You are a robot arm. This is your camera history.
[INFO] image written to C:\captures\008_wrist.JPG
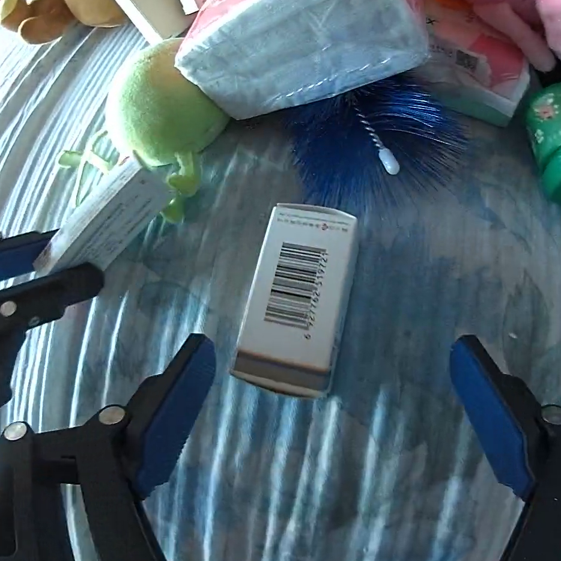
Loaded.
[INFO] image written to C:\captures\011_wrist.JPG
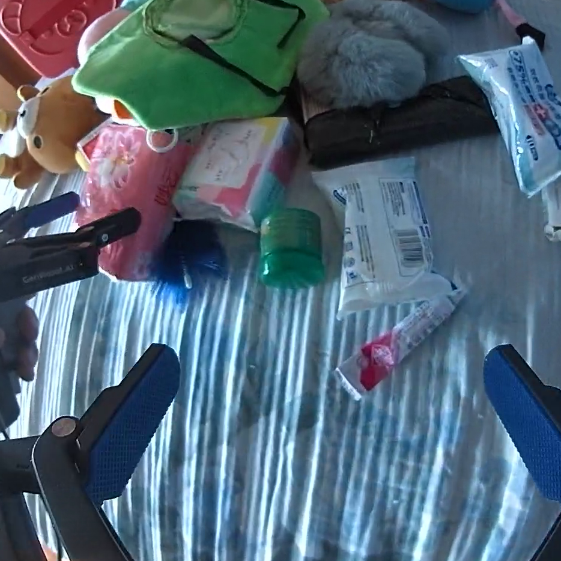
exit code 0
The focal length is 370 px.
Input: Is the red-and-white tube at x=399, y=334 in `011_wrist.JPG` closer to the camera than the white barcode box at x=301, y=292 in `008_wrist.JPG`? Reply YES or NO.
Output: NO
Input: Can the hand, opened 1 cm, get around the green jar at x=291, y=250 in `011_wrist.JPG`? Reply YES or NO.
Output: NO
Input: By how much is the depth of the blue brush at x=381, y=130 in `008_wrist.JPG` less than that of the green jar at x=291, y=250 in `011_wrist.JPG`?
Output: 6.3 cm
